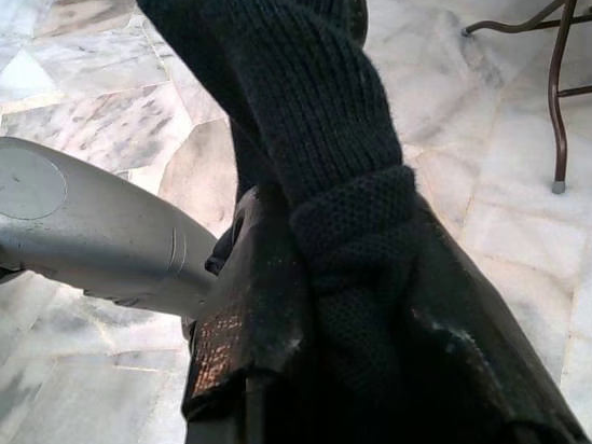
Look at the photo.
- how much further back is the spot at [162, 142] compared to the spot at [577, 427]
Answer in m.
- 1.084 m.
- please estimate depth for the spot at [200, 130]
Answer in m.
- 1.179 m.
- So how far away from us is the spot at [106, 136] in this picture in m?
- 1.182 m.
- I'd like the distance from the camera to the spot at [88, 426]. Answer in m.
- 0.818 m.
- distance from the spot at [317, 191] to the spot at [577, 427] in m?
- 0.065 m.
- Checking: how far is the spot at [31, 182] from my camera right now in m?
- 0.253 m.
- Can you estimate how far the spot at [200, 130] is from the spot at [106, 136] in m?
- 0.262 m.
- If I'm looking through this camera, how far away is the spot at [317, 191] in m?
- 0.061 m.
